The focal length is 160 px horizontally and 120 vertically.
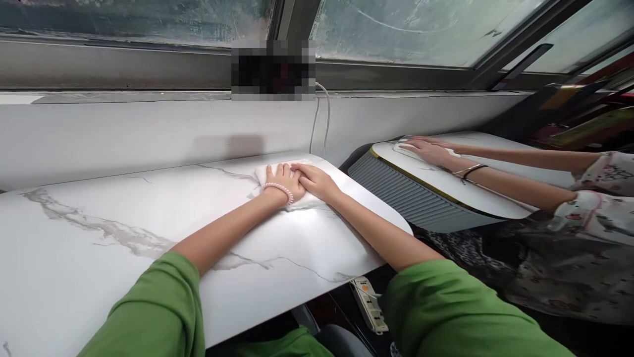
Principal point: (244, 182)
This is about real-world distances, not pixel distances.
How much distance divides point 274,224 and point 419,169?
21.40 inches

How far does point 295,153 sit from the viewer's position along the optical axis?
0.52 meters

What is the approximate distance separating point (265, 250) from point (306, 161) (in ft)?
1.02

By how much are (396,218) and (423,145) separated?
17.01 inches

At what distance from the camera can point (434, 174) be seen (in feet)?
1.57

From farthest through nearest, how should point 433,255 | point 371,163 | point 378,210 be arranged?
point 371,163
point 378,210
point 433,255

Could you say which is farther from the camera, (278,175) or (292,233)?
(278,175)

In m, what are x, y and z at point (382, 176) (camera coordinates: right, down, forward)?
(0.467, -0.025, 0.537)

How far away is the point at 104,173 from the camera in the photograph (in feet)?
1.15

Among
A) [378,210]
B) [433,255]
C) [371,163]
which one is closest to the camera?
[433,255]

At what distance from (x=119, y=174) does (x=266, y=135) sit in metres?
0.38

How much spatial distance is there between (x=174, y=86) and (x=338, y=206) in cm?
48.4

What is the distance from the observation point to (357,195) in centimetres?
38.4

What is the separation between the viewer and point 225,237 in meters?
0.23

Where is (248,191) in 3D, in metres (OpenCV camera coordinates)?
(0.008, 0.028, 0.358)

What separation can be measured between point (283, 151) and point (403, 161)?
15.51 inches

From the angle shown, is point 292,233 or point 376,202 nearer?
point 292,233

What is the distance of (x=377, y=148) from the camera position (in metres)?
0.55

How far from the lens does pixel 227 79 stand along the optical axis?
360 mm

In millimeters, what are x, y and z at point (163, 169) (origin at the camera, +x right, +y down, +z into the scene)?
(-197, -41, 385)

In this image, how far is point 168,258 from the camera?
0.19 m

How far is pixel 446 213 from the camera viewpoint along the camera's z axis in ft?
1.44
